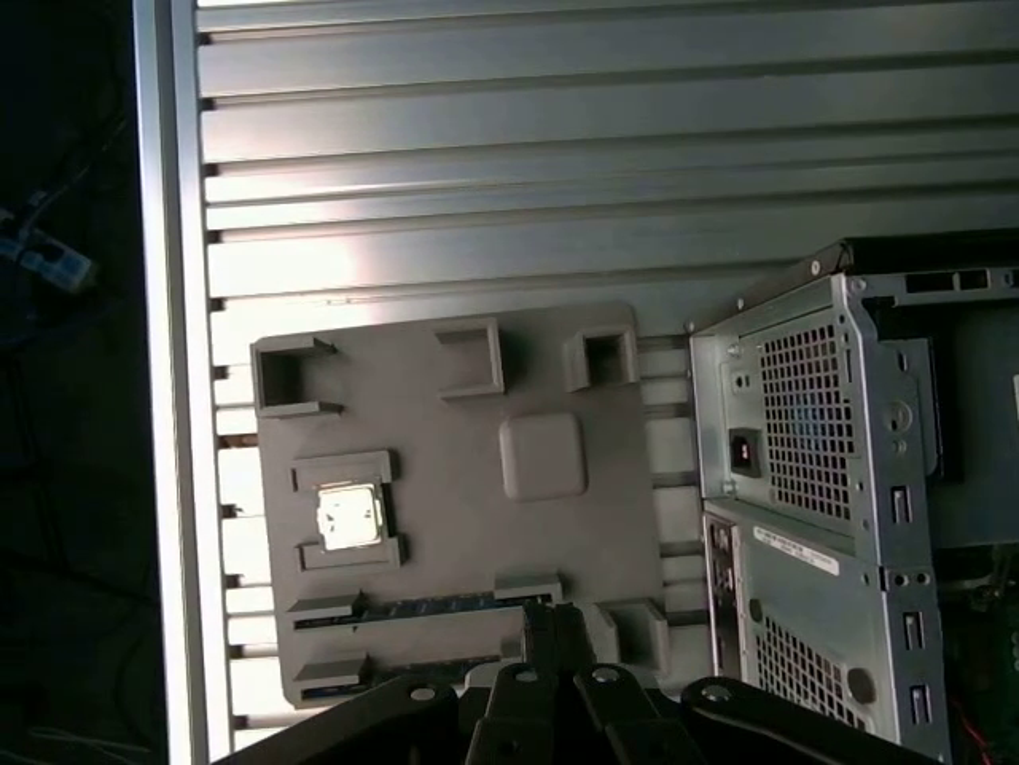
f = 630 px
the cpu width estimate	4 centimeters
